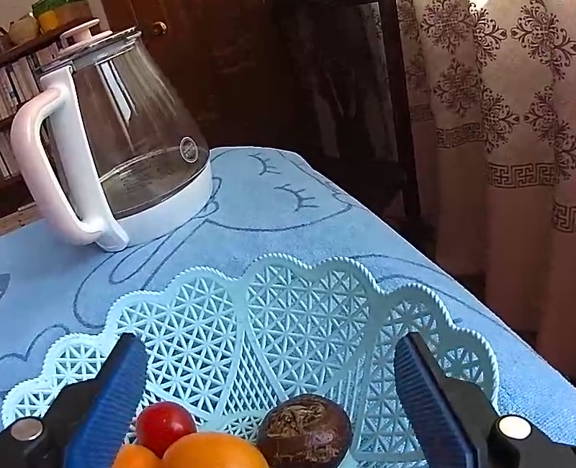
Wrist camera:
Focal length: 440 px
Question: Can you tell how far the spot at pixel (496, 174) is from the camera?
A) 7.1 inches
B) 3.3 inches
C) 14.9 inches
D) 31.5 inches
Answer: D)

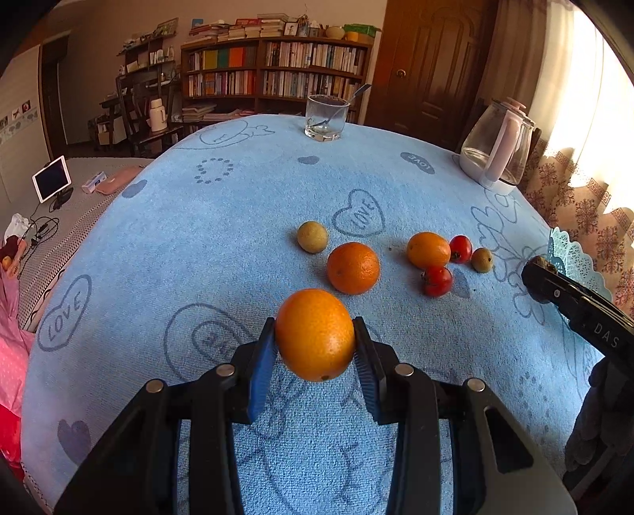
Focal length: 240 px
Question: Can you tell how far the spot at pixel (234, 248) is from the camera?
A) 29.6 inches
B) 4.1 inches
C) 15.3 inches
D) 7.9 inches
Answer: D)

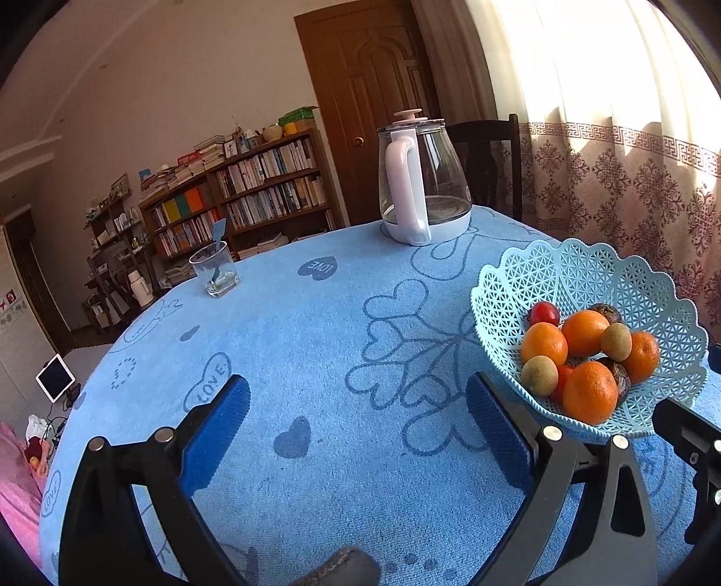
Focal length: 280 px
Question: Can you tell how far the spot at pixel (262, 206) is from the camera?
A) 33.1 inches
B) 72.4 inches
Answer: B)

